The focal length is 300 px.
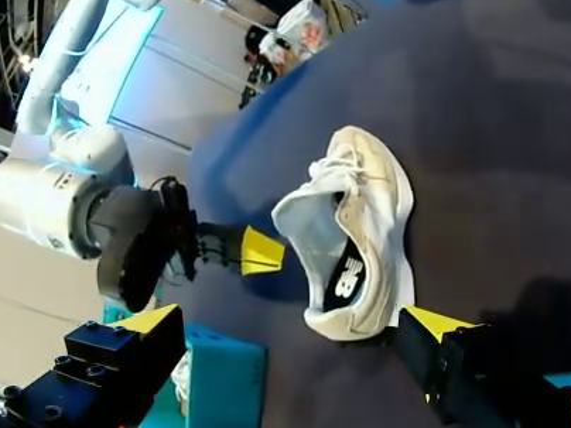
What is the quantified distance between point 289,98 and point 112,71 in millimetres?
1506

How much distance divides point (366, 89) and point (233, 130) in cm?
51.1

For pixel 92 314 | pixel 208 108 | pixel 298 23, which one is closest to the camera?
pixel 92 314

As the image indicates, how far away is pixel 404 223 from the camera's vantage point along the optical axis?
33.6 cm

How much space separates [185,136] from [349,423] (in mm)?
2396

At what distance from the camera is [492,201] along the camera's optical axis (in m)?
0.267

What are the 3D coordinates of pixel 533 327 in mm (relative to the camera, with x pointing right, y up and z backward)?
(233, -112, -195)

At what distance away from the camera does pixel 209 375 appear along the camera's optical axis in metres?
0.408

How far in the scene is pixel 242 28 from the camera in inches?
109.23

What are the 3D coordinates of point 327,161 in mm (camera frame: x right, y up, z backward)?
(50, 63, -356)

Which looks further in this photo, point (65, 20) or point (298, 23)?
point (298, 23)

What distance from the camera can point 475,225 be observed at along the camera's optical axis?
10.92 inches

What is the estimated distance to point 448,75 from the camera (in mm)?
341

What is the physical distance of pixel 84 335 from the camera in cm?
7.2

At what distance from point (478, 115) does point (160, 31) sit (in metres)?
2.835

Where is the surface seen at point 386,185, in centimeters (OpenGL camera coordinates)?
(11.6, 3.2, -32.9)

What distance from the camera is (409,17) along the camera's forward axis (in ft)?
1.382

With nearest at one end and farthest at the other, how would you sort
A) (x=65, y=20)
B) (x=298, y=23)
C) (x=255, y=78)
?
(x=65, y=20), (x=298, y=23), (x=255, y=78)

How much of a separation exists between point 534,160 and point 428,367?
291 mm

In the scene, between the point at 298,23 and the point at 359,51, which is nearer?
the point at 359,51

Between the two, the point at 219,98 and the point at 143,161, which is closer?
the point at 143,161

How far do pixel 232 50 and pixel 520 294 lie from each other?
312.1 cm

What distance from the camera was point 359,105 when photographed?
1.555 feet
